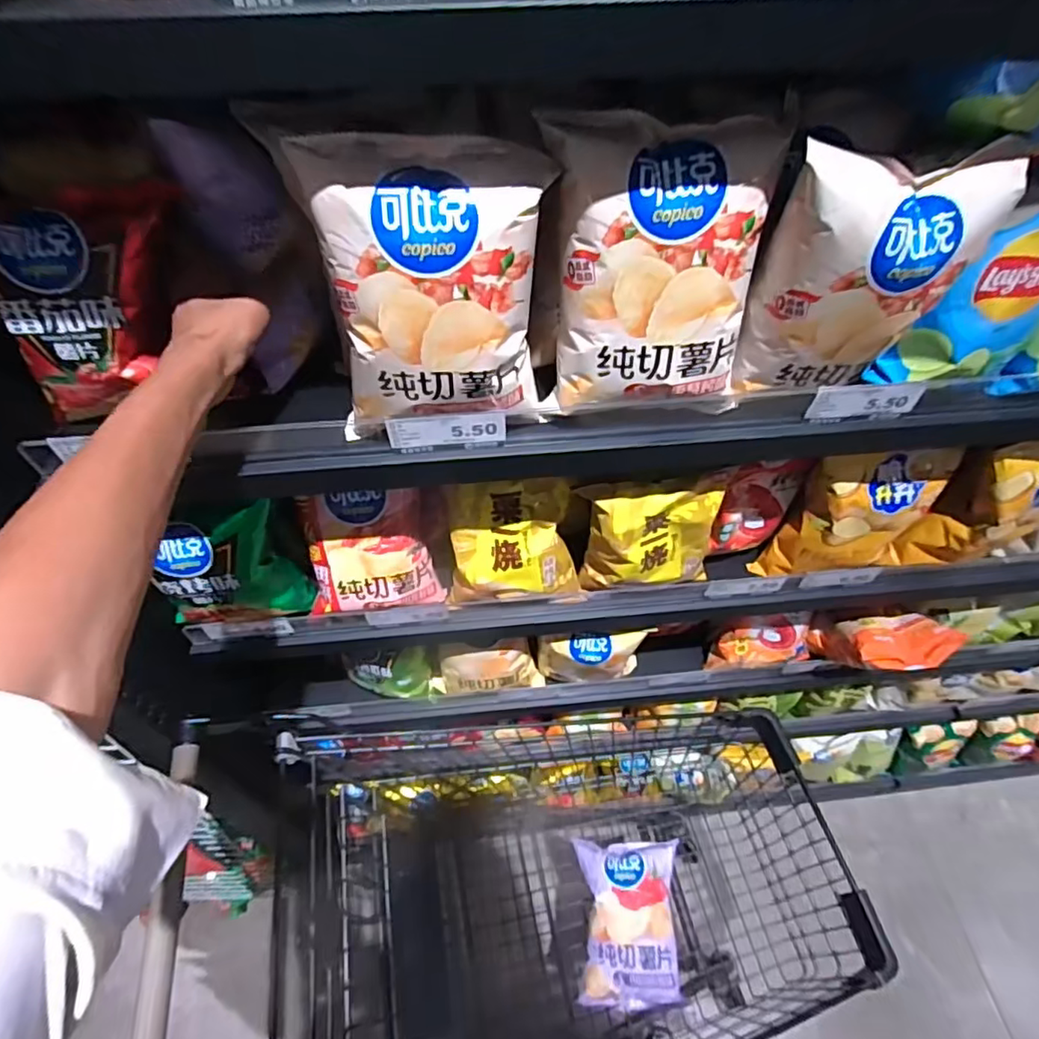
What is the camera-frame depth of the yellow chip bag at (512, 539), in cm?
63.6
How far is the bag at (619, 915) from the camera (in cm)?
87.0
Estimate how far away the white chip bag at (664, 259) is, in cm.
40.6
